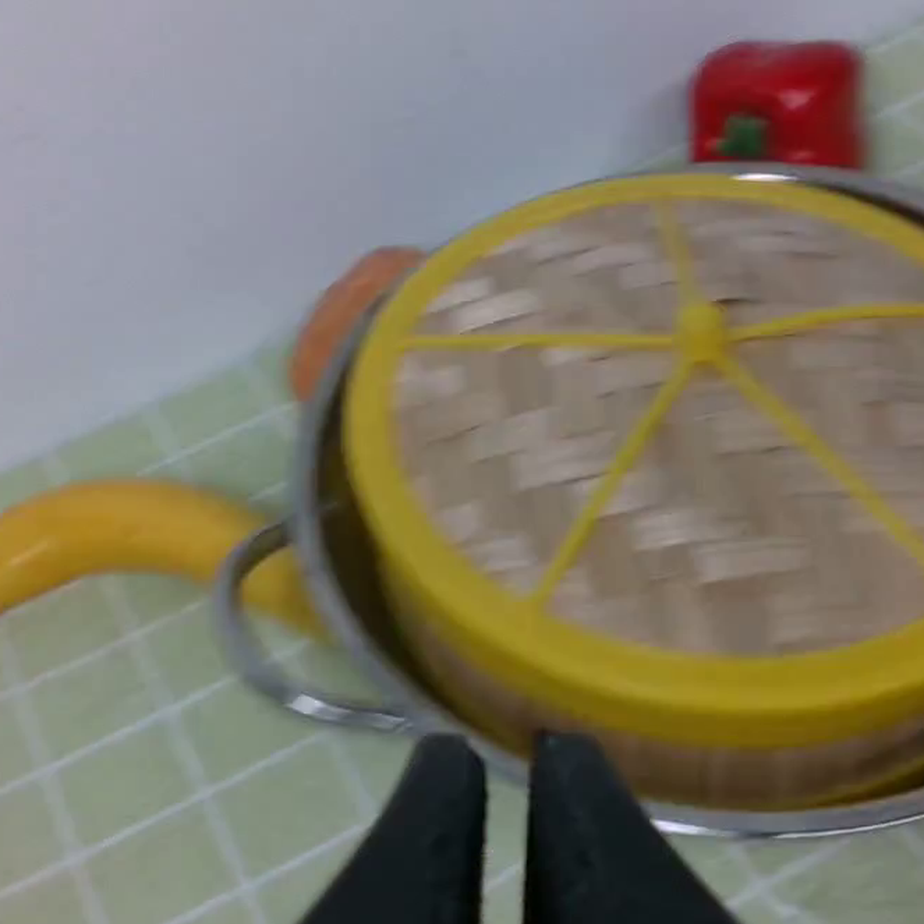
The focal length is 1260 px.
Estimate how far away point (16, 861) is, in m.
0.414
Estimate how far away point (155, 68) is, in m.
0.456
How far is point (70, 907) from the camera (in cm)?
40.1
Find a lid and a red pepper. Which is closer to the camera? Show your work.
Lid: pixel (722, 434), depth ≈ 34.6 cm
Red pepper: pixel (778, 88), depth ≈ 50.9 cm
Comparison: 34.6 < 50.9
Closer: lid
